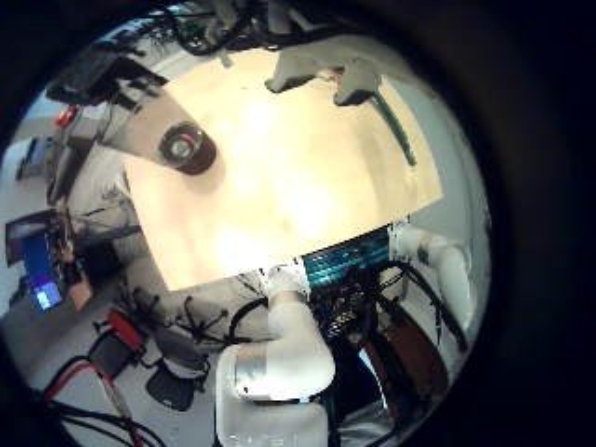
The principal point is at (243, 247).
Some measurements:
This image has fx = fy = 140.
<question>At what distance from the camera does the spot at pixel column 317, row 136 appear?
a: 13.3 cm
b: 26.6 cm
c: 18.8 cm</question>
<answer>b</answer>
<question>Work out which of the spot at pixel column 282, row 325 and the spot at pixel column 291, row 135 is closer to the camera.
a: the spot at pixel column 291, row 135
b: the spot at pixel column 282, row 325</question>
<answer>b</answer>
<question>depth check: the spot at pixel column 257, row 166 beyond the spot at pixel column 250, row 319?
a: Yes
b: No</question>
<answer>b</answer>
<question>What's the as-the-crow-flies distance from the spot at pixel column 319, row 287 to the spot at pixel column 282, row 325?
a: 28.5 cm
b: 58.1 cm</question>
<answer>a</answer>
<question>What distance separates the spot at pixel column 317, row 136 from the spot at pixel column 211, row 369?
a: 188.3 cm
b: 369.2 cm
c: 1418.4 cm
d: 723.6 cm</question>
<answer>a</answer>
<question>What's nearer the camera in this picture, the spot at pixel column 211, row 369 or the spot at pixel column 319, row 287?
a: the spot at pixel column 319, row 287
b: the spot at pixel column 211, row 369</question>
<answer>a</answer>
